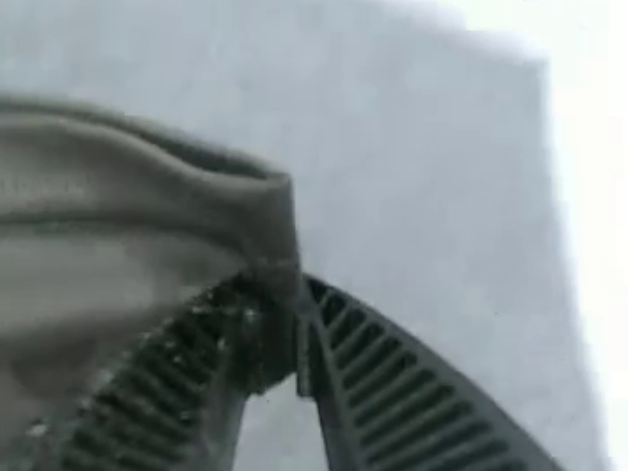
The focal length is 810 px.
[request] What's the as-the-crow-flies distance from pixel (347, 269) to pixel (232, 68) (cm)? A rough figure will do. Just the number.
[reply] 15
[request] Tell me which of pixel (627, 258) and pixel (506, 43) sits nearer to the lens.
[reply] pixel (627, 258)
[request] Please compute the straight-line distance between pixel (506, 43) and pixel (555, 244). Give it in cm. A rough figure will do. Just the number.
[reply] 18
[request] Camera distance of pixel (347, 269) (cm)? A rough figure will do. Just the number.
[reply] 49
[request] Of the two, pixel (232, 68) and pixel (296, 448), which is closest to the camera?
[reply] pixel (296, 448)
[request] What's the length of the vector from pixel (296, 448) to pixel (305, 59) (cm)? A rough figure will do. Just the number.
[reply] 26
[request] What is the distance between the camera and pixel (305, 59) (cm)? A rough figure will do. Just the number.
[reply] 54
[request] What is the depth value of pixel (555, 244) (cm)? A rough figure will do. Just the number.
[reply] 59
